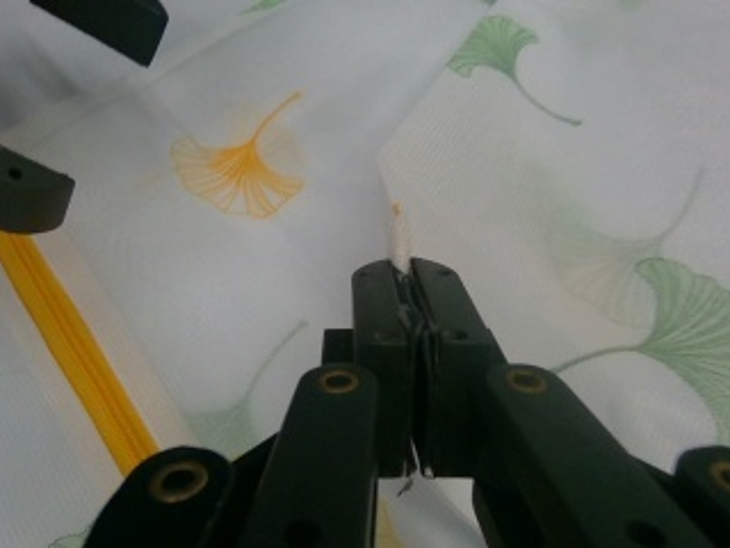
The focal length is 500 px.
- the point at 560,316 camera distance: 145 millimeters
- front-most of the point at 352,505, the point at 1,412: the point at 352,505
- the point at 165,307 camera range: 156 millimeters
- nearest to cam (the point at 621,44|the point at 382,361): the point at 382,361
